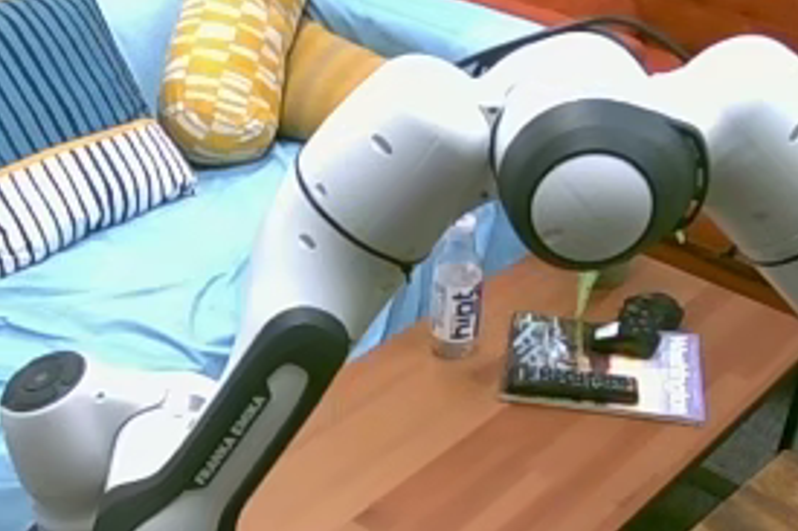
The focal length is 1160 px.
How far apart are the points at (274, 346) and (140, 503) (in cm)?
15.2
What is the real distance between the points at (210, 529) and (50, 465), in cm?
14.2
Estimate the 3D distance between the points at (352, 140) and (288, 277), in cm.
9.9
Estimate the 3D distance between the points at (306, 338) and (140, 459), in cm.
16.9
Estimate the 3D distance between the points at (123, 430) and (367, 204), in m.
0.278
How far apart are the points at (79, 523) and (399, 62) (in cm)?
43.6
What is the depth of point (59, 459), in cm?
86.3
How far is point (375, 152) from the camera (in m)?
0.738
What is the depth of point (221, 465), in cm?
79.3
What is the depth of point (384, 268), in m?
0.778
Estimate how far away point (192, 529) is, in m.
0.808
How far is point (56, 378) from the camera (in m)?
0.861
